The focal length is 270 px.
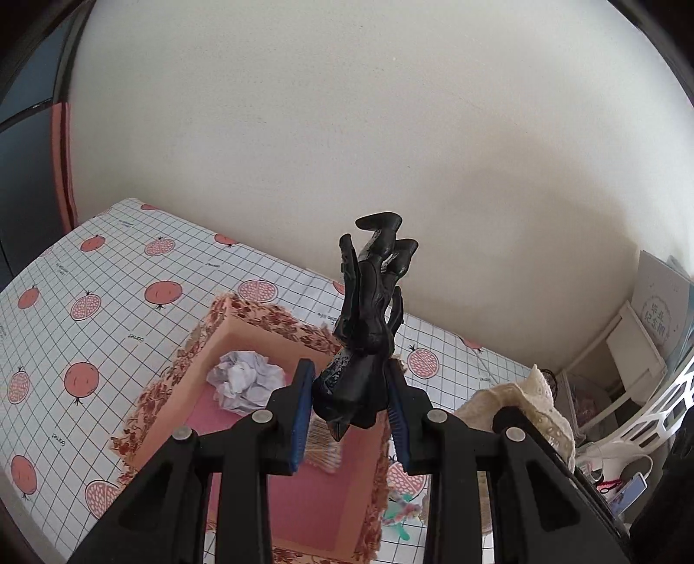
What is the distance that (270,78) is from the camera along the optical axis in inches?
14.58

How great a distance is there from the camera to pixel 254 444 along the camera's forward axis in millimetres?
64

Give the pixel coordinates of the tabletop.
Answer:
(109, 278)

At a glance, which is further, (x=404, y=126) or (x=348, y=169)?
(x=348, y=169)

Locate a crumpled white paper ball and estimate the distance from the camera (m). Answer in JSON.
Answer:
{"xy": [245, 382], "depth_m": 0.276}

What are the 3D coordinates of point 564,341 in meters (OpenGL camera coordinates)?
(0.565, -0.112, -0.512)

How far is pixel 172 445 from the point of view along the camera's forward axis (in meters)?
0.059

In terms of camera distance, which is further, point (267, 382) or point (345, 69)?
point (345, 69)

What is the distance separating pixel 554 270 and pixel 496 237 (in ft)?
0.534

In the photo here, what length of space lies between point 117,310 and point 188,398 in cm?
22.9

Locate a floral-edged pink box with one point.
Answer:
[243, 347]

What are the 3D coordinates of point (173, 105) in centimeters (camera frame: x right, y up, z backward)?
(-43.8, 49.0, -43.1)

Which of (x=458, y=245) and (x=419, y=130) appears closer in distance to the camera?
(x=419, y=130)

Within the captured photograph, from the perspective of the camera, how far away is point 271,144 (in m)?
0.460

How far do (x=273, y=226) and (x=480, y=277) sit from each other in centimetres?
46.4

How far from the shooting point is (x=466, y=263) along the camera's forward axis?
0.497 m

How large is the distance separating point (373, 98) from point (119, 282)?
0.565 metres

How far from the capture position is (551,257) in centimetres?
42.2

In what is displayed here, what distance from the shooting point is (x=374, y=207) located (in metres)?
0.487

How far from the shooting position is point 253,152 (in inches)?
18.84
